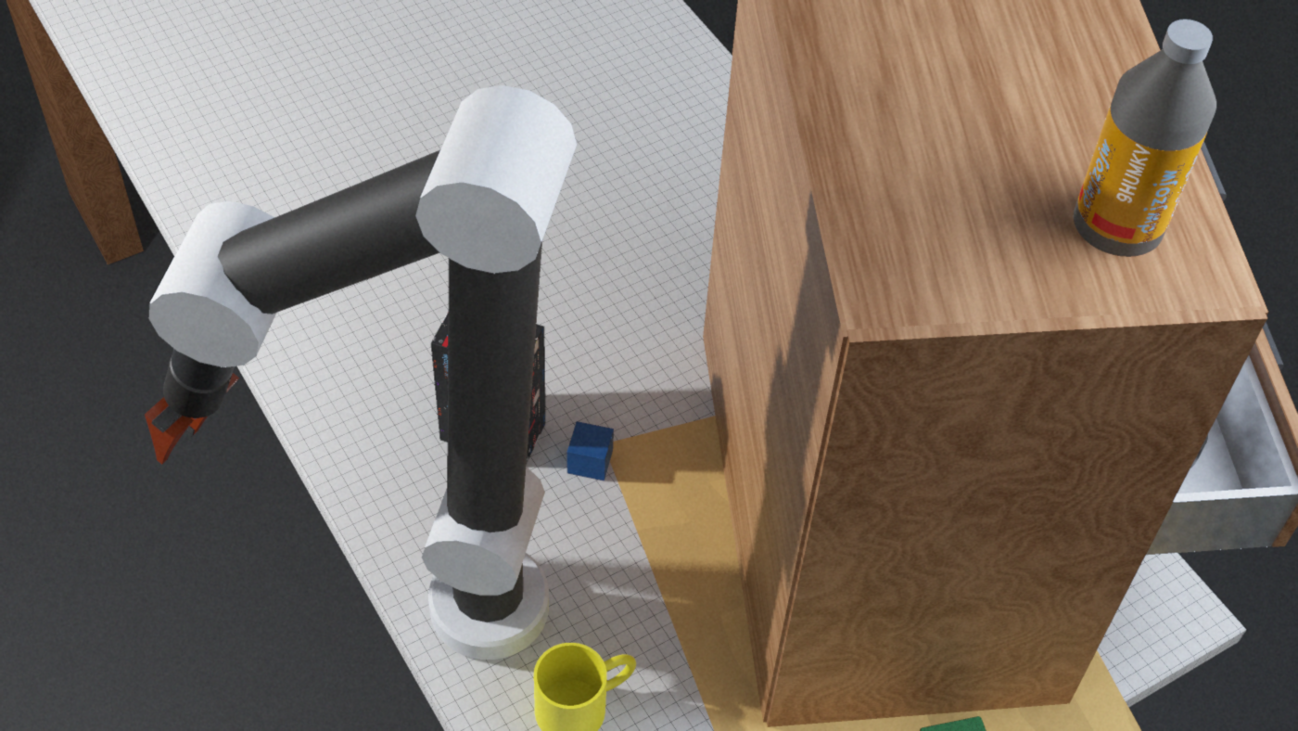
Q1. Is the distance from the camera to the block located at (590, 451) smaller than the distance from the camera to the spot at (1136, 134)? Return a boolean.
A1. false

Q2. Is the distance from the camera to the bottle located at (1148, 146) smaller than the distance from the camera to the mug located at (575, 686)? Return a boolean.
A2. true

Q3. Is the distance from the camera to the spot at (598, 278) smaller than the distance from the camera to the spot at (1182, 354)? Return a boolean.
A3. false

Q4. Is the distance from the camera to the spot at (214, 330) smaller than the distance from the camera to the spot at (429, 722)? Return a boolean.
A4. true

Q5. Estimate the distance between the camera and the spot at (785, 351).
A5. 1.48 m

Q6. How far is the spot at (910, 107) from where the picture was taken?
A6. 1.38 m

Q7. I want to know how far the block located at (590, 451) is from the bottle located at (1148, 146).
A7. 0.82 m

